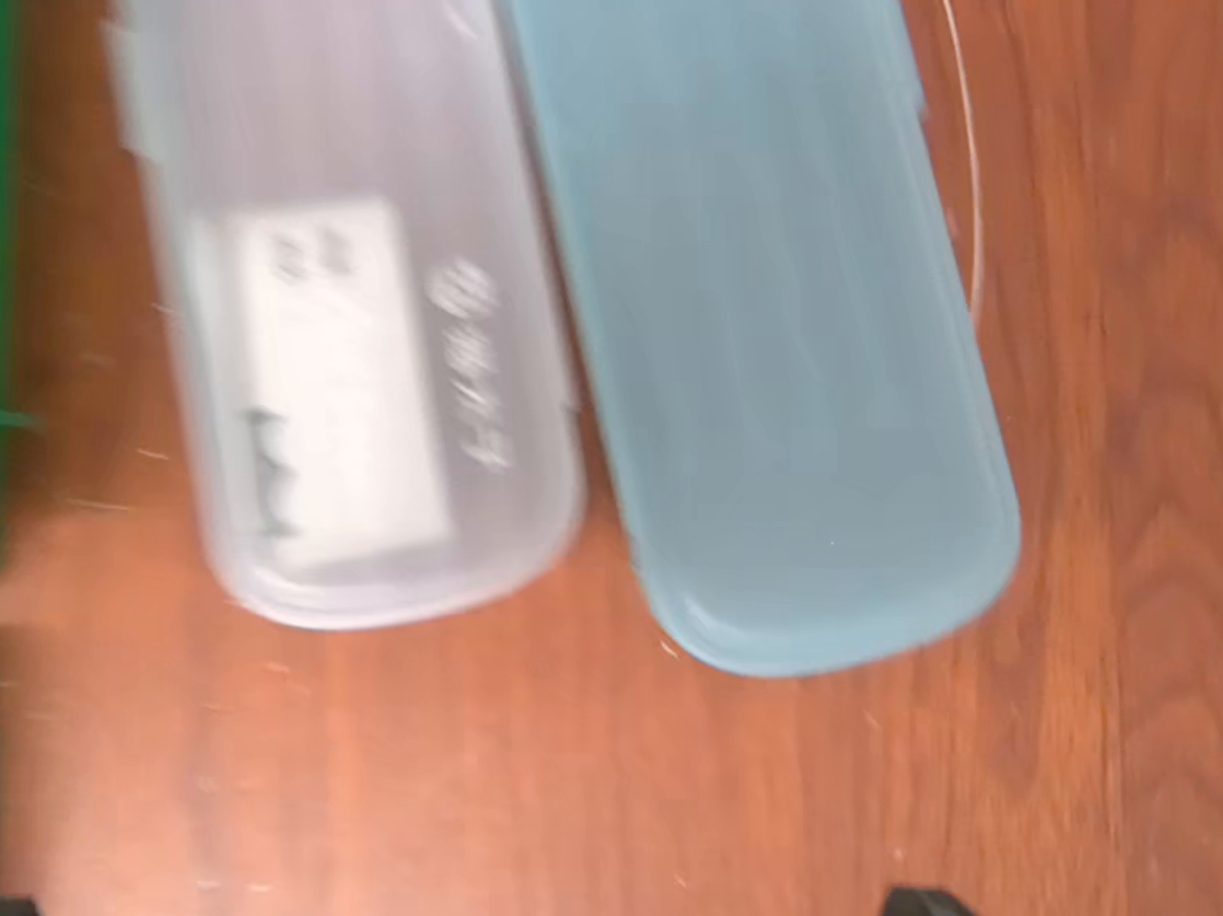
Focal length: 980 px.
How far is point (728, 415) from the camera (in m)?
0.204
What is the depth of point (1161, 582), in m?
0.208
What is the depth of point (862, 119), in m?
0.209
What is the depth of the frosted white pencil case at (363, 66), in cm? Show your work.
Physical size ≈ 8.2 cm
Endpoints: (123, 113), (503, 39)
Apparent size = √((503 − 123)² + (113 − 39)²) = 387 px
Distance = focal length × physical size / apparent size = 980 × 8.2 / 387 = 20.8 cm
